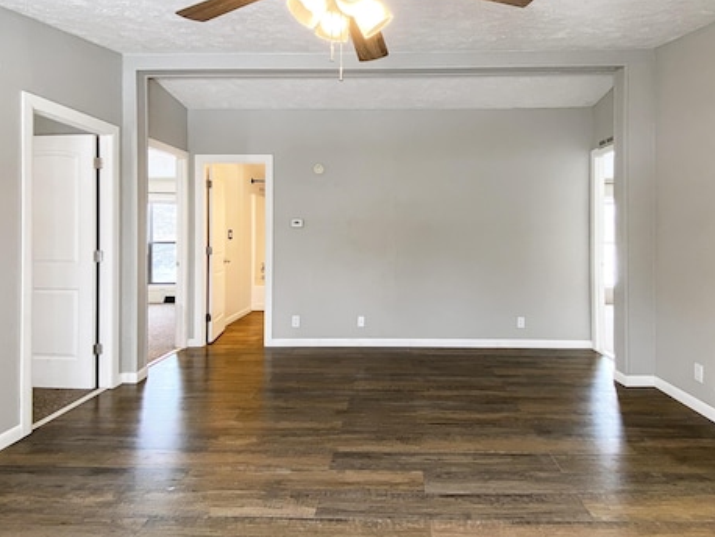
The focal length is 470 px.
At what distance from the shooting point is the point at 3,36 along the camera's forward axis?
9.25 ft

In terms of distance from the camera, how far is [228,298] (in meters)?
6.48

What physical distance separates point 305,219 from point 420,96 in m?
1.78

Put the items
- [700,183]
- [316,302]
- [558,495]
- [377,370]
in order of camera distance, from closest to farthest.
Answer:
[558,495] < [700,183] < [377,370] < [316,302]

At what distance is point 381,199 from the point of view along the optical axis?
16.7 ft

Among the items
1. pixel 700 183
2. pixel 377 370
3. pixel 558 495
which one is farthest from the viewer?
pixel 377 370

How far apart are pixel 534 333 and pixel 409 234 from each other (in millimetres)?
1706

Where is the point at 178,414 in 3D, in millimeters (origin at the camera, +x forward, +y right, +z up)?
(3428, -1223, -995)

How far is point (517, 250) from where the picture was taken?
5001mm

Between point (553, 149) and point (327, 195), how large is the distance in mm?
2487

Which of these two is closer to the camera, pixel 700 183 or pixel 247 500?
pixel 247 500

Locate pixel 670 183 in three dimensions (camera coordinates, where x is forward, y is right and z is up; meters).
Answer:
(3.45, 2.39, 0.65)

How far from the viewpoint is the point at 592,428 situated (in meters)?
3.05

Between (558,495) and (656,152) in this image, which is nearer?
(558,495)

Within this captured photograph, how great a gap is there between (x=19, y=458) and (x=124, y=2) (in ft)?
8.80

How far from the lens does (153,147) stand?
4.50 m

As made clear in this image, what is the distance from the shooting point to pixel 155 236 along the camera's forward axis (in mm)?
9686

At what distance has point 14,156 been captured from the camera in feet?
9.57

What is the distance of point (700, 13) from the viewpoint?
2762 millimetres

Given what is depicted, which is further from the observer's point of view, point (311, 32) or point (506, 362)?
point (506, 362)

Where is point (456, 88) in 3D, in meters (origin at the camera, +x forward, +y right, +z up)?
(4.53, 0.99, 1.79)

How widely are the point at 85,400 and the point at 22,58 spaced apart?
2405 mm

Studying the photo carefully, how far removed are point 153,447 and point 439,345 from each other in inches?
119
